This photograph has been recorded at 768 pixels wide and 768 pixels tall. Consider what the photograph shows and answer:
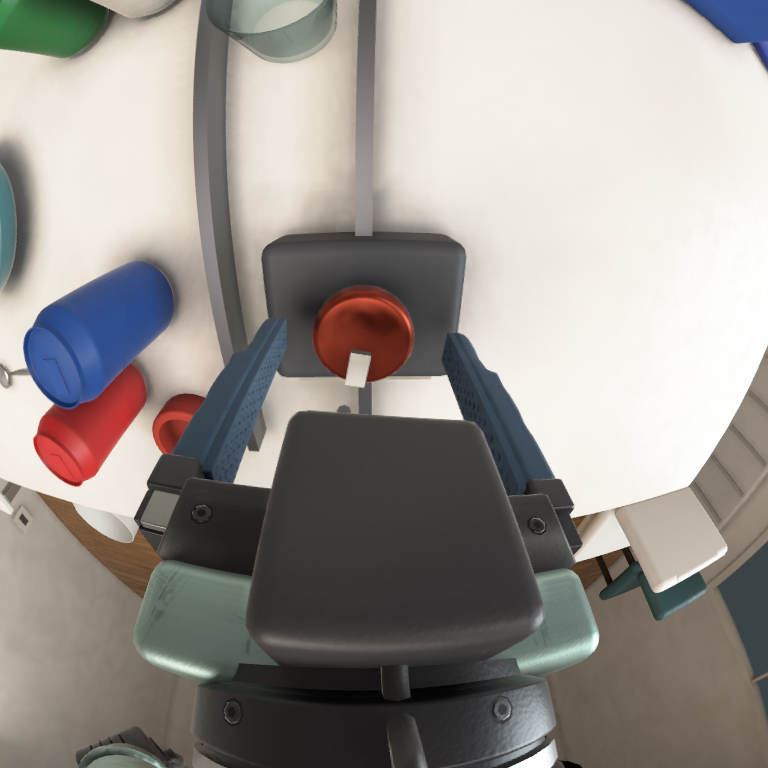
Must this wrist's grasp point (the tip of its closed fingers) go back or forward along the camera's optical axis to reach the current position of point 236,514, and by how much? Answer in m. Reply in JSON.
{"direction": "back", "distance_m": 0.112}

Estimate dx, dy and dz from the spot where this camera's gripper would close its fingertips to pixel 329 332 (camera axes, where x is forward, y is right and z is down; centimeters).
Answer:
(-0.7, -1.8, -0.2)

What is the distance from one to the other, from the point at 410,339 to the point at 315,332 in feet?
0.155

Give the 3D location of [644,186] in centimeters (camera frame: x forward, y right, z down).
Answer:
(18.2, 21.8, -16.5)

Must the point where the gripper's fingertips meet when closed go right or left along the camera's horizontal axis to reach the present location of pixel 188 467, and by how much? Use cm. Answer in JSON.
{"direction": "left", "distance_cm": 3.9}

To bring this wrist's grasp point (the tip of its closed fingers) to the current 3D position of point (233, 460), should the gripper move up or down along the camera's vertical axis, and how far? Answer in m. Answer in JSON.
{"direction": "down", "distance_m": 0.046}

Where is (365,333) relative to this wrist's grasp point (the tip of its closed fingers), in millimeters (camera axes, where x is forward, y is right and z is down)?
(-6, 0, -2)

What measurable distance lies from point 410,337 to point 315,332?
1.86 inches

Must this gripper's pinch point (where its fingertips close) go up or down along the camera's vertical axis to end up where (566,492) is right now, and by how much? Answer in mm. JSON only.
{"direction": "down", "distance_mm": 53}

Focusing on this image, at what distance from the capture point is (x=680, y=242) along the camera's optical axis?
8.10 inches

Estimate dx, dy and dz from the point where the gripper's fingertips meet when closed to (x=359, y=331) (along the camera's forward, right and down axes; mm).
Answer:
(-6, -3, -3)

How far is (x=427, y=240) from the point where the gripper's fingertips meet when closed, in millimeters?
68

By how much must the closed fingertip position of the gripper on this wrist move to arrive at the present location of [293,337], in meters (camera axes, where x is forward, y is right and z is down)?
(0.030, -0.046, -0.006)

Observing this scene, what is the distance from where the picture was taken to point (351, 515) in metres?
0.035

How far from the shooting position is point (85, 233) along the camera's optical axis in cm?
18.1

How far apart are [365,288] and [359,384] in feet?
0.163

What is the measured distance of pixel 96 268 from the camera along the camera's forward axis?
20.0 centimetres

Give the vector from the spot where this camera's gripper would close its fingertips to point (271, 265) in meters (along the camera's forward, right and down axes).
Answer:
(0.005, -0.054, -0.044)

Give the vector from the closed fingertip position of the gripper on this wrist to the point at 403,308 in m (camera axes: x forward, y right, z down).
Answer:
(-0.009, 0.018, -0.014)

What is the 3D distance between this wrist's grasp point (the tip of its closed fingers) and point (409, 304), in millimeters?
40
